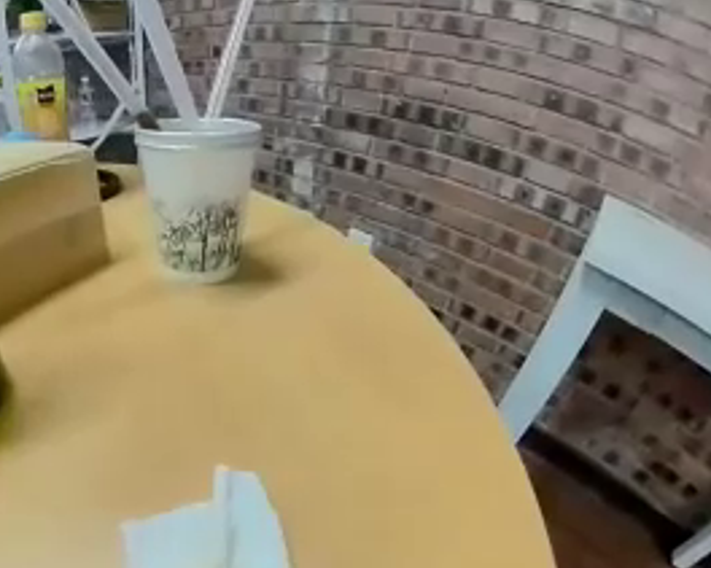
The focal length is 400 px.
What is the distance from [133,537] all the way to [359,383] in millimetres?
128

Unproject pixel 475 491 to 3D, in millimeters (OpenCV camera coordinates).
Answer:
(53, 81, 155)

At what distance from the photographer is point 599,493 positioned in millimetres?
1161

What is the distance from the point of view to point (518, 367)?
1239 mm

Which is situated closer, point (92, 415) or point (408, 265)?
point (92, 415)

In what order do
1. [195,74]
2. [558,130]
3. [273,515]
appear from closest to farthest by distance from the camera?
[273,515] → [558,130] → [195,74]

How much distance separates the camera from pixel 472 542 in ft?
0.438

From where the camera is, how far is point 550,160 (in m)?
1.051

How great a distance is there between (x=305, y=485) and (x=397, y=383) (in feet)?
0.270

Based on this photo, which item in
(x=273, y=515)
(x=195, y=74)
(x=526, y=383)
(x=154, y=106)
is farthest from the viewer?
(x=154, y=106)

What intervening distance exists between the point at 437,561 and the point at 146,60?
6.842 feet

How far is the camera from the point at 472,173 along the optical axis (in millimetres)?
1166

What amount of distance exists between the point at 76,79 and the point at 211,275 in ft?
7.498

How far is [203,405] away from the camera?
165 millimetres

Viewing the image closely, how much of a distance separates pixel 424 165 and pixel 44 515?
4.088ft

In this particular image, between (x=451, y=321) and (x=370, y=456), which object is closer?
(x=370, y=456)

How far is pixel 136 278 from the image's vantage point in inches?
9.95

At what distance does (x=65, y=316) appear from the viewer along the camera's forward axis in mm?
202

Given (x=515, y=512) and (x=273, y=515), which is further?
(x=515, y=512)

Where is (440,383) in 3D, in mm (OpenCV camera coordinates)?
(46, 51, 215)

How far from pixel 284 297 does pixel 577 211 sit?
1.010 meters

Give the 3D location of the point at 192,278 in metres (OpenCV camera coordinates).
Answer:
(-0.105, -0.007, 0.255)

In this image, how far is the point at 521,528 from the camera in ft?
0.471
